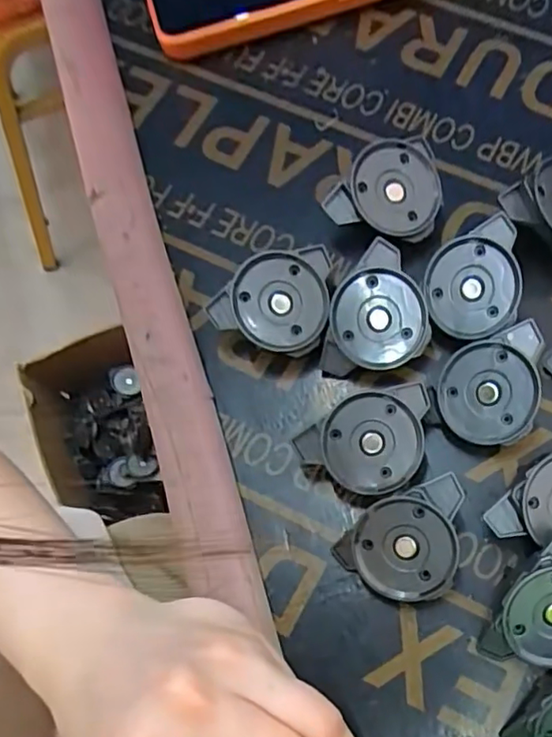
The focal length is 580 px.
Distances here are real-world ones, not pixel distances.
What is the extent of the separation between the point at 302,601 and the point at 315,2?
31.8 cm

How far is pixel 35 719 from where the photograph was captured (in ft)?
0.93

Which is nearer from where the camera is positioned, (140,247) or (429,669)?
(429,669)

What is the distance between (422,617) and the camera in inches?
8.58

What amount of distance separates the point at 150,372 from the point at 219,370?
31mm

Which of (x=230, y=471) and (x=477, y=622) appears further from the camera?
(x=230, y=471)

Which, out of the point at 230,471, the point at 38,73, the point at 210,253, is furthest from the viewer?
the point at 38,73

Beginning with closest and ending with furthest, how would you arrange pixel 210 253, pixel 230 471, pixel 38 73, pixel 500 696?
pixel 500 696, pixel 230 471, pixel 210 253, pixel 38 73

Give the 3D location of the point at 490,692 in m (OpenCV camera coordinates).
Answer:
(0.085, 0.130, 0.199)

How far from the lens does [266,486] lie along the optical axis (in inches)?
10.33

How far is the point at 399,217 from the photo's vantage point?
0.30m

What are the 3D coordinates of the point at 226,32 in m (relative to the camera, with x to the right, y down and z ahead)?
(-0.018, -0.169, 0.376)

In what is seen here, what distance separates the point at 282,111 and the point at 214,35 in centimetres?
5.1

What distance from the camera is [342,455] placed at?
24.3 cm

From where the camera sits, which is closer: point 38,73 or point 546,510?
point 546,510

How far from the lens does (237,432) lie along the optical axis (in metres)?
0.28

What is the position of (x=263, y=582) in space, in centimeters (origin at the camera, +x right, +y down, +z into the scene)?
(-0.5, 9.3, 24.0)

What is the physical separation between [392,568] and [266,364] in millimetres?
117

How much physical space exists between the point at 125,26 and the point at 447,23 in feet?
0.60

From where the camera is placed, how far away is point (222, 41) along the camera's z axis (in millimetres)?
380

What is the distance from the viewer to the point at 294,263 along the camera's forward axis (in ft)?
0.93

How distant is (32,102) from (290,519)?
1.08 m

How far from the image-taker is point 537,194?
0.27 m
